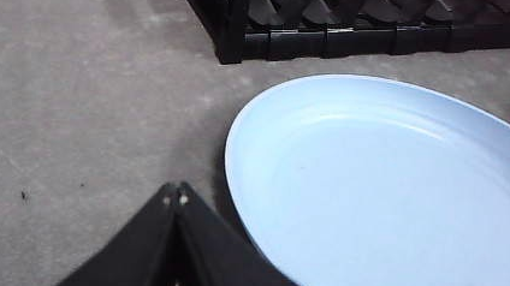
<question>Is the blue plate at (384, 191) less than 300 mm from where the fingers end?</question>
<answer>yes</answer>
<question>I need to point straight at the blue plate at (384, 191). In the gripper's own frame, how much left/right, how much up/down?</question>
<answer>right: 115 mm, then down: 86 mm</answer>
